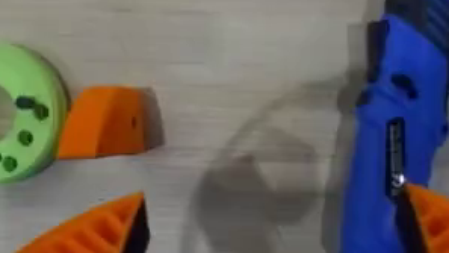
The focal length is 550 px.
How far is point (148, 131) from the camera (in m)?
0.357
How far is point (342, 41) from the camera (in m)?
0.345
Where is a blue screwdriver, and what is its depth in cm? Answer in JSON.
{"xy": [414, 38], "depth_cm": 30.5}
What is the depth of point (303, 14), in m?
0.345
